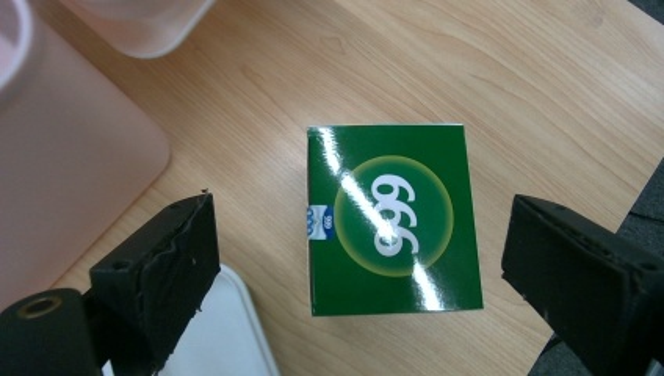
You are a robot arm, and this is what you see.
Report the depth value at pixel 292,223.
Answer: 225mm
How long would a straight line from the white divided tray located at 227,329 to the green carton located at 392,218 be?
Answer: 132mm
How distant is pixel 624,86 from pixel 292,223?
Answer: 266mm
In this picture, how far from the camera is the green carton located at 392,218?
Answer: 154mm
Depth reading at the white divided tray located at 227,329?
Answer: 211mm
